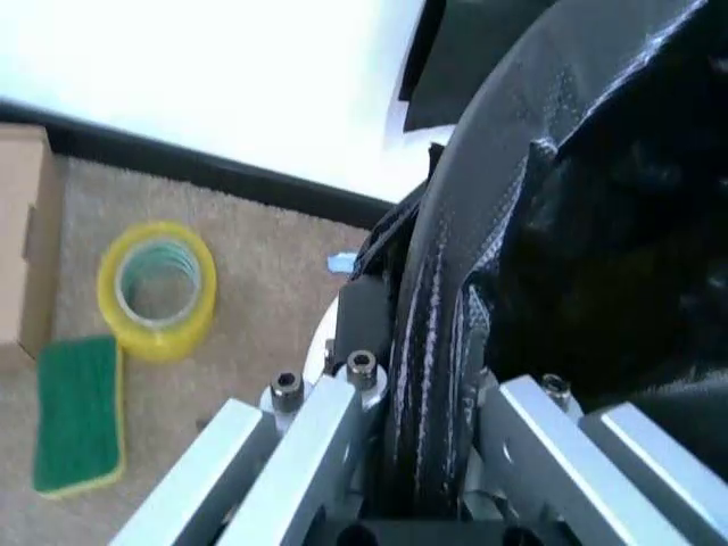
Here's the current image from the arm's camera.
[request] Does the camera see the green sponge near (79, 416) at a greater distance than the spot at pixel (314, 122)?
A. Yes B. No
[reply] B. No
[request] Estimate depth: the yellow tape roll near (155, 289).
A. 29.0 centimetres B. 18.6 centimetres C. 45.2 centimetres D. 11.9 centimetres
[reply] C. 45.2 centimetres
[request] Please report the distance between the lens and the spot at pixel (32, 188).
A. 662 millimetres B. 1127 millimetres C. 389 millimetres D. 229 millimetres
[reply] C. 389 millimetres
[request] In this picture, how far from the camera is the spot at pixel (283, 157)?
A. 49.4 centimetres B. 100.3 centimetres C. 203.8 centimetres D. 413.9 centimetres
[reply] A. 49.4 centimetres
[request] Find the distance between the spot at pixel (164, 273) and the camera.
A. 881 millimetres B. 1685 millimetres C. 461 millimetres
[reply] C. 461 millimetres
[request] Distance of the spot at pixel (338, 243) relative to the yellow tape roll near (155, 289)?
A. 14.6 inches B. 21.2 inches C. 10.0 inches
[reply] C. 10.0 inches
